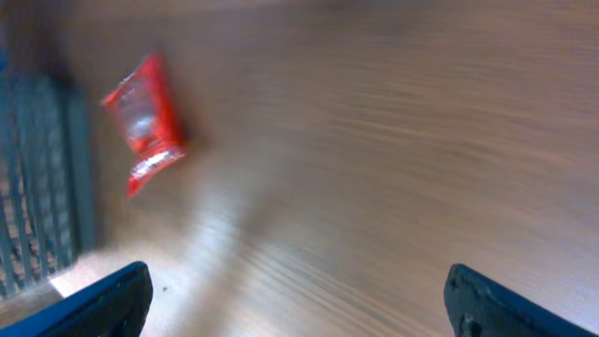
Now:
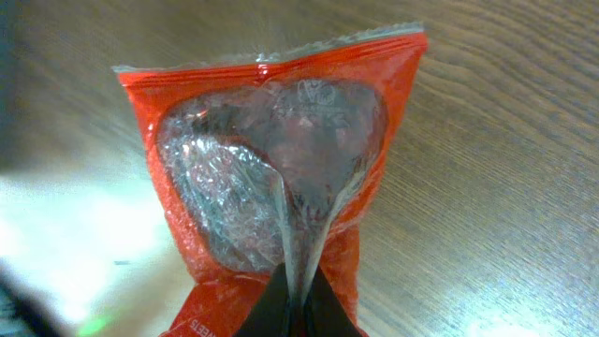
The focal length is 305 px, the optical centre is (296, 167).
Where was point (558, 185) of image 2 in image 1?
[321, 149]
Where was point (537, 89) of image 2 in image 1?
[292, 104]
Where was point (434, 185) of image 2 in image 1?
[276, 172]
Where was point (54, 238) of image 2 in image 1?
hidden
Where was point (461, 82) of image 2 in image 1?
[265, 113]
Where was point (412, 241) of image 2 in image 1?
[280, 209]
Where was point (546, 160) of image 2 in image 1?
[311, 138]
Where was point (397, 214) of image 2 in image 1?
[268, 196]
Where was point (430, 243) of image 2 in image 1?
[287, 207]
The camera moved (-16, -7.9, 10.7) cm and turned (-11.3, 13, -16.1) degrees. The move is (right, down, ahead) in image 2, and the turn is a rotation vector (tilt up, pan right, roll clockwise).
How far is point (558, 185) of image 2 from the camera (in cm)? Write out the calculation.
In image 1: (321, 149)
Lens distortion: small
With the camera's turn undone = (321, 149) rotated by (11.3, -13, 16.1) degrees = (265, 86)
Parallax in x = 265 - 558 = -293 px
Pixels from centre = 265 - 296 = -31 px
Depth = (focal length · move right - pixels from centre · move ahead) / parallax = (305 · (-16) - (-31) · 10.7) / (-293) = (-4880 - (-331.7)) / (-293) = -4548.3 / (-293) = 15.5 cm
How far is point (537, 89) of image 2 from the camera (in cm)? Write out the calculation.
In image 1: (292, 104)
Lens distortion: small
With the camera's turn undone = (292, 104) rotated by (11.3, -13, 16.1) degrees = (248, 27)
Parallax in x = 248 - 537 = -289 px
Pixels from centre = 248 - 296 = -48 px
Depth = (focal length · move right - pixels from centre · move ahead) / parallax = (305 · (-16) - (-48) · 10.7) / (-289) = (-4880 - (-513.6)) / (-289) = -4366.4 / (-289) = 15.1 cm
